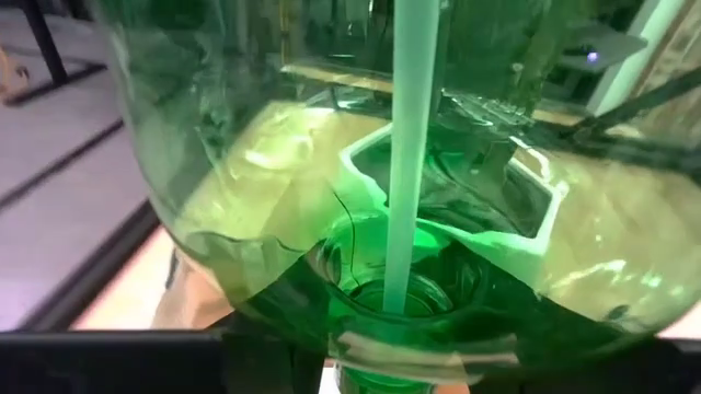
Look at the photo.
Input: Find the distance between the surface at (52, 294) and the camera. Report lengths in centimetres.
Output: It's roughly 25.7 cm from the lens.
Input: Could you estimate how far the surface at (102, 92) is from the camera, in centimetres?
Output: The camera is 224.5 cm from the surface at (102, 92).
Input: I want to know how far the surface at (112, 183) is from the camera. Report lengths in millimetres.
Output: The surface at (112, 183) sits about 1612 mm away.
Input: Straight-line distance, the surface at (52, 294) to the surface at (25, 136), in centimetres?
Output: The distance is about 215.5 cm.
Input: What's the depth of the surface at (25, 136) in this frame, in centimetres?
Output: Estimated at 179.4 cm.
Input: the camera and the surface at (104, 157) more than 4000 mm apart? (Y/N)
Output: N
